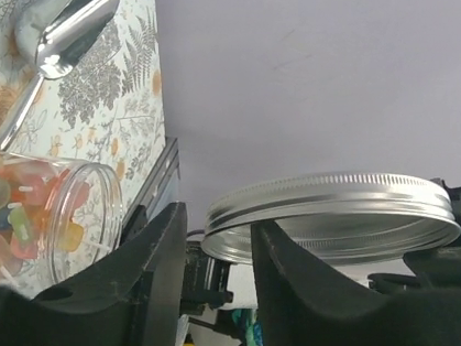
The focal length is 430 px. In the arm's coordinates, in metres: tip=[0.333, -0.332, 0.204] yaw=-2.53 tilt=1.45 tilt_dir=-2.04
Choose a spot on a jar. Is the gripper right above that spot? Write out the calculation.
Jar: pixel (15, 220)
Spot straight below the gripper: (215, 213)
Gap right in the picture: about 0.069 m, ignoring height (the point only appears left of the landing spot because of the viewpoint)
Gap up in the picture: about -0.055 m
Picture right, in the arm's axes = (cos(yaw), sin(yaw)) = (cos(-2.53), sin(-2.53)) = (-0.819, -0.574)
Picture up, in the arm's axes = (-sin(yaw), cos(yaw)) = (0.574, -0.819)
Move = gap right * picture right + gap up * picture up = 0.069 * (-0.819, -0.574) + (-0.055) * (0.574, -0.819) = (-0.088, 0.005) m
New position = tip + move = (0.333, -0.332) + (-0.088, 0.005) = (0.245, -0.327) m
Distance to move = sqrt((-0.088)^2 + 0.005^2) = 0.088 m
Lined up (within 0.02 m)? 0.088 >= 0.02, so no
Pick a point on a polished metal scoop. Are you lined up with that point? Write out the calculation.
Polished metal scoop: pixel (59, 25)
Spot straight below the gripper: (215, 213)
Gap right in the picture: about 0.172 m, ignoring height (the point only appears left of the landing spot because of the viewpoint)
Gap up in the picture: about 0.045 m
Picture right, in the arm's axes = (cos(yaw), sin(yaw)) = (cos(-2.53), sin(-2.53)) = (-0.819, -0.574)
Picture up, in the arm's axes = (-sin(yaw), cos(yaw)) = (0.574, -0.819)
Move = gap right * picture right + gap up * picture up = 0.172 * (-0.819, -0.574) + 0.045 * (0.574, -0.819) = (-0.115, -0.136) m
New position = tip + move = (0.333, -0.332) + (-0.115, -0.136) = (0.218, -0.468) m
Distance to move = sqrt((-0.115)^2 + (-0.136)^2) = 0.178 m
Lined up (within 0.02 m)? 0.178 >= 0.02, so no
